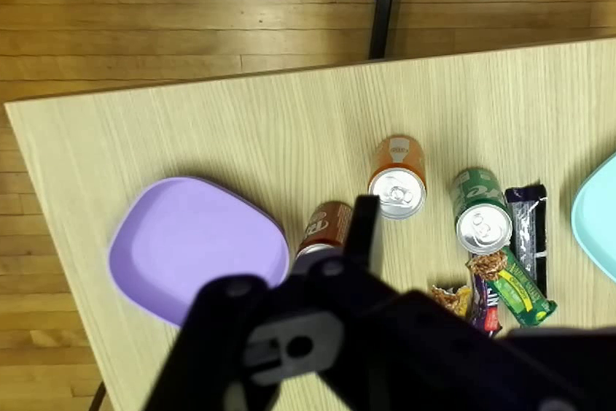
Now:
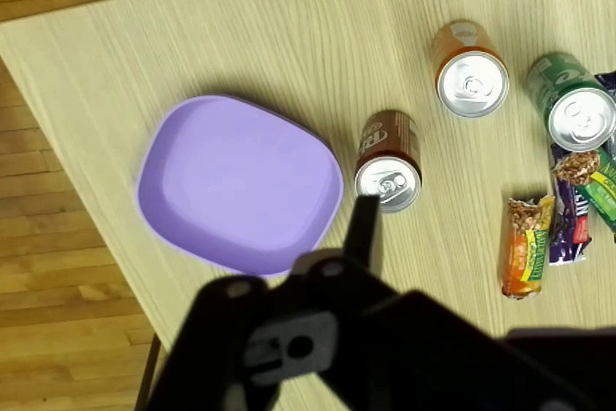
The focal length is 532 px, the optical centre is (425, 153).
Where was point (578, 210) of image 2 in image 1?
[489, 301]
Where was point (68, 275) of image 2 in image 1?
[22, 318]
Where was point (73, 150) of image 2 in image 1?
[59, 210]
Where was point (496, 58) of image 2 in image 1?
[416, 174]
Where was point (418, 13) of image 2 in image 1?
[365, 125]
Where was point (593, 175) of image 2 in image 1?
[500, 273]
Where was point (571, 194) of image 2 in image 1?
[484, 287]
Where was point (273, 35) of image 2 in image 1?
[245, 132]
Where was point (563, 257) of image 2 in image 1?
hidden
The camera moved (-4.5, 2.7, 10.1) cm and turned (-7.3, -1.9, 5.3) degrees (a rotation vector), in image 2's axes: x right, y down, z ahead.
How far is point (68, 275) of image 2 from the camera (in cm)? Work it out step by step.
In image 1: (22, 318)
Lens distortion: small
Corrected for the turn = (22, 318) rotated by (7.3, 1.9, -5.3) degrees = (75, 277)
Shift in x = 75 − 68 = 7 px, too small to triangulate
Estimated depth ≈ 148.8 cm
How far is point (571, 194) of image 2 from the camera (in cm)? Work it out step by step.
In image 1: (484, 287)
Lens distortion: small
Corrected for the turn = (484, 287) rotated by (7.3, 1.9, -5.3) degrees = (509, 211)
Shift in x = 509 − 571 = -62 px
Pixels from centre = 509 − 425 = 84 px
Depth = (focal length × move right − pixels from centre × move ahead) / shift = (532 × (-4.5) − 84 × 10.1) / (-62) = (-2394 − 848.4) / (-62) = -3242.4 / (-62) = 52.3 cm
